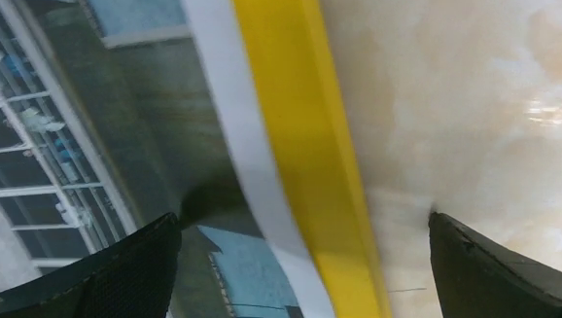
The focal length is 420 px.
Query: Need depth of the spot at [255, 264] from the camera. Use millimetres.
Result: About 166 millimetres
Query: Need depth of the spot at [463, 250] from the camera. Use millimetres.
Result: About 114 millimetres
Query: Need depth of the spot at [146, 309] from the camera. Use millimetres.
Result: About 117 millimetres
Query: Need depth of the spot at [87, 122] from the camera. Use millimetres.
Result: About 151 millimetres
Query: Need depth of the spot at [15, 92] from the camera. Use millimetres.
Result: About 151 millimetres
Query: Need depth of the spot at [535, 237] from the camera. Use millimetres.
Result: About 139 millimetres
